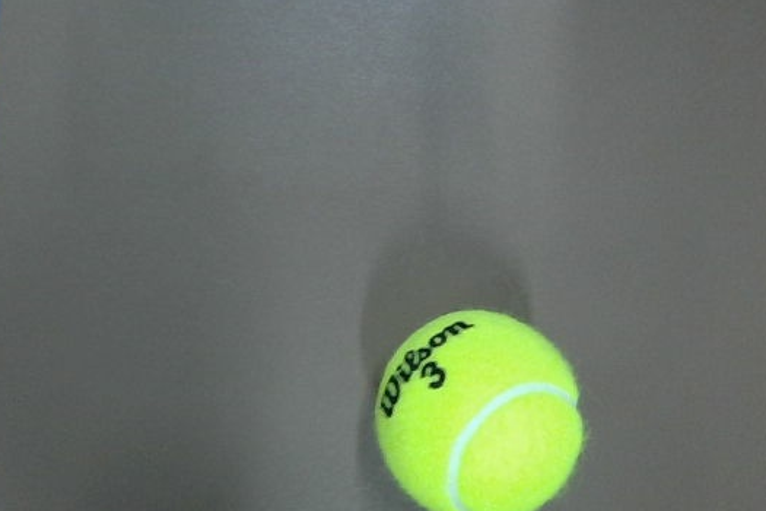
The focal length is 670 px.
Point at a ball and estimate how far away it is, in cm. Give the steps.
Location: (476, 415)
Edge pixels: (375, 417), (581, 417)
Apparent size = 581 - 375 = 206 px
True size ~ 7.2 cm
Depth = focal length * true size / apparent size = 670 * 7.2 / 206 = 23.4 cm
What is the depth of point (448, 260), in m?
0.287
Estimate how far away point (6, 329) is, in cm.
27.8
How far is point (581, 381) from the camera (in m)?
0.285
